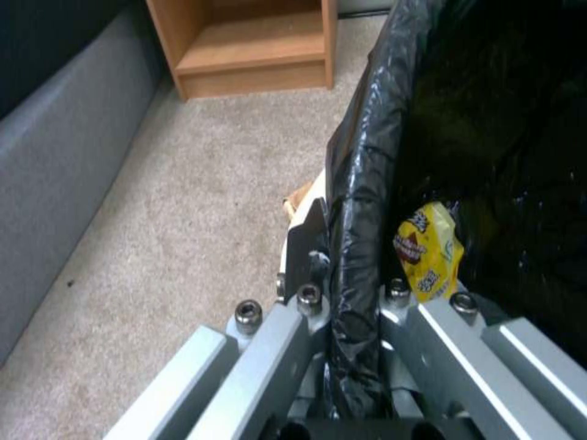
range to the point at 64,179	19.9 in.
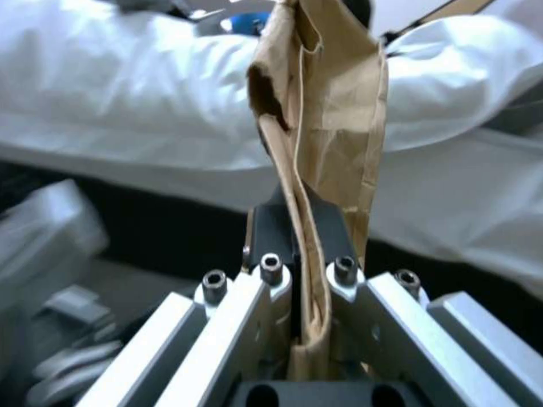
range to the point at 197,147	17.3 in.
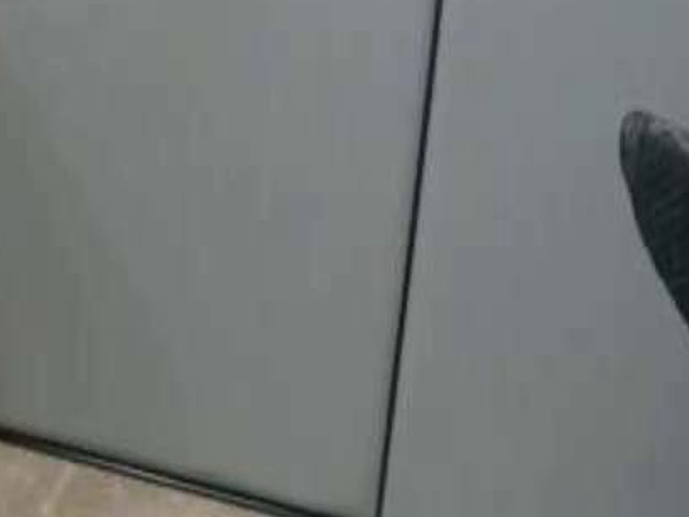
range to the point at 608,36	33.5 in.
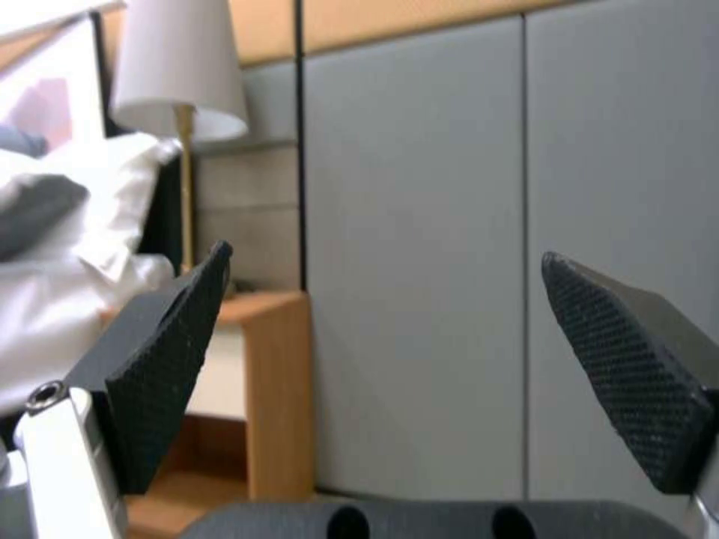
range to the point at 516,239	31.5 in.
